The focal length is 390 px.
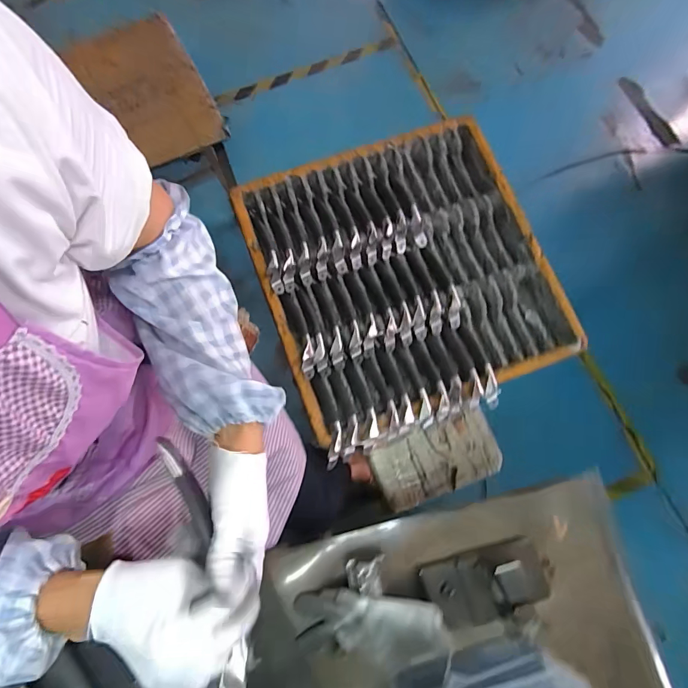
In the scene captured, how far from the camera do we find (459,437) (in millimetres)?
896

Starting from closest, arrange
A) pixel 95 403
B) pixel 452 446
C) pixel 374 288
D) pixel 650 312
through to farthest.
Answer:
pixel 95 403 < pixel 374 288 < pixel 452 446 < pixel 650 312

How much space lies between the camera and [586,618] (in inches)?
18.34

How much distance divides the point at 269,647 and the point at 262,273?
22.86 inches

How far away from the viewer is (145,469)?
1.520 ft

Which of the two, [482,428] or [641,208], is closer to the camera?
[482,428]

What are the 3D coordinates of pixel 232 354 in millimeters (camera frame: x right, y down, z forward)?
(-109, 10, 359)

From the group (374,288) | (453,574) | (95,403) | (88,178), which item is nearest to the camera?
(88,178)

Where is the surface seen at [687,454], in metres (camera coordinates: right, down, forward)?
(1.091, 0.355, 1.363)

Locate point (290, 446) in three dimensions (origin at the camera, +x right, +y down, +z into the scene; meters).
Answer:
(-0.086, 0.156, 0.582)

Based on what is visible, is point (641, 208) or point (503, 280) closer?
point (503, 280)

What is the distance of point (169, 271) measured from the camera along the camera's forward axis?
33.8 cm

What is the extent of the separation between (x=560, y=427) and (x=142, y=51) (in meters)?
1.641

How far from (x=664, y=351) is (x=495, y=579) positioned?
154.0 cm

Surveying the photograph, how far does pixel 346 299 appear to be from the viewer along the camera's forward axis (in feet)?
2.600

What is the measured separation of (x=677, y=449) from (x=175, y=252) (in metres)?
1.668

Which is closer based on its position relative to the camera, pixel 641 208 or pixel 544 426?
pixel 544 426

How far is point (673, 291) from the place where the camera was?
155.7cm

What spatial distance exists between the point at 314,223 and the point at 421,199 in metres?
0.239

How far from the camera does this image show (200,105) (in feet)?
2.985

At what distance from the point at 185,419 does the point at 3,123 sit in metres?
0.265

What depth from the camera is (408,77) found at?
5.348 ft

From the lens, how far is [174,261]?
1.112 ft
